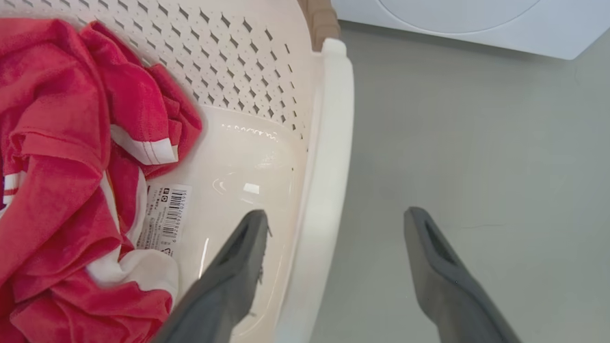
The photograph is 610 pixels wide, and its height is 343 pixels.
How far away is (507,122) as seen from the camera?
239 mm

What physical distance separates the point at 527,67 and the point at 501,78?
0.078 feet

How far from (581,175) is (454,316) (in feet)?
0.74

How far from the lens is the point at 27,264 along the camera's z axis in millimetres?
178

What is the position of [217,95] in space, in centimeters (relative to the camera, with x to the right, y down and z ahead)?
(-6.0, -5.2, 23.6)

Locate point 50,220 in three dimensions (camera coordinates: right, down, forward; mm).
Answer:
(-129, 25, 179)

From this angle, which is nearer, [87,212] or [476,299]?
[476,299]

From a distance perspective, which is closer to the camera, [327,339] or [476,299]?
[476,299]

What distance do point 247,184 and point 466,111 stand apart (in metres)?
0.17

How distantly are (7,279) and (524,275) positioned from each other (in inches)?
11.65

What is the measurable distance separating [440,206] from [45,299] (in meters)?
0.24

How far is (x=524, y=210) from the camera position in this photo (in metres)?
0.22

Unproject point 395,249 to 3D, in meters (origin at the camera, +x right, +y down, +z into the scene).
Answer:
(0.062, 0.053, 0.227)

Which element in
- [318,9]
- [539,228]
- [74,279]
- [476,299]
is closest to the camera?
[476,299]

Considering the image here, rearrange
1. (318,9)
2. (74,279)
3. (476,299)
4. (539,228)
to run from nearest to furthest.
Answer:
(476,299)
(318,9)
(74,279)
(539,228)

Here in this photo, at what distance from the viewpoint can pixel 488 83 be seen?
0.25m

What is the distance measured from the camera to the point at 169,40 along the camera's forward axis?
0.20 meters

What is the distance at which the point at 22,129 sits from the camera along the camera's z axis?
174mm

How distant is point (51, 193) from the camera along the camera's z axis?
18.0 cm

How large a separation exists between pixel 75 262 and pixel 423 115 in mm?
236

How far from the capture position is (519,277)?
213mm

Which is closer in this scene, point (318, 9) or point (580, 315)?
point (318, 9)

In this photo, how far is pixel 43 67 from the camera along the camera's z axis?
0.624 feet
